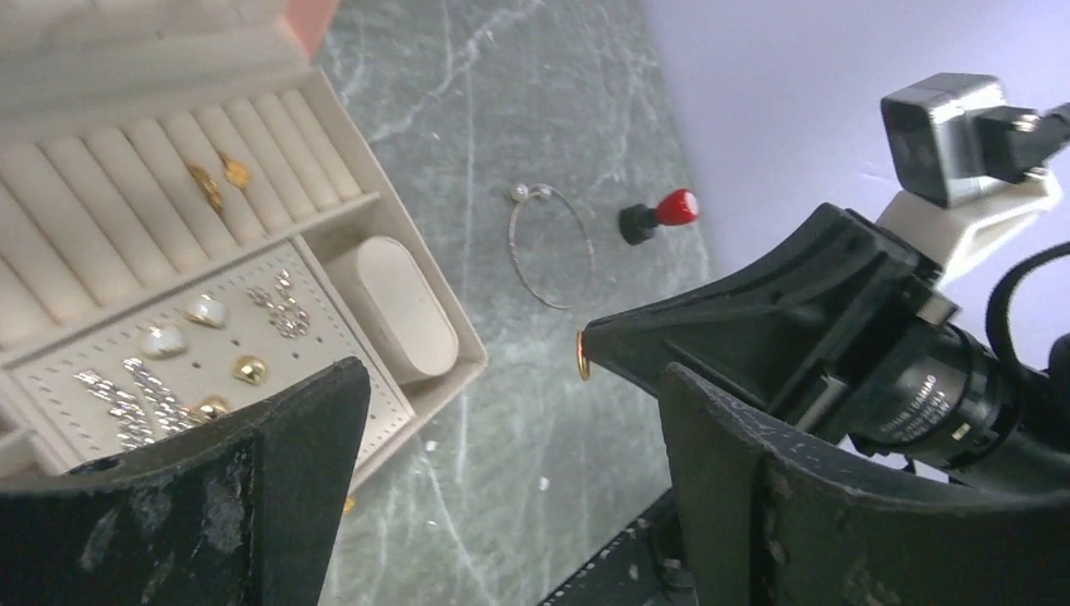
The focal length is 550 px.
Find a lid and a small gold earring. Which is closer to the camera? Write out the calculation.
Lid: at (418, 327), depth ≈ 25.8 cm
Small gold earring: at (198, 173), depth ≈ 21.7 cm
Comparison: 21.7 < 25.8
Answer: small gold earring
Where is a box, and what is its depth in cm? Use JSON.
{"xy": [158, 100], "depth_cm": 20.7}
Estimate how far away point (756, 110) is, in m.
0.725
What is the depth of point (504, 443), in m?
0.391
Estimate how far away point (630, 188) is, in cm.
60.5
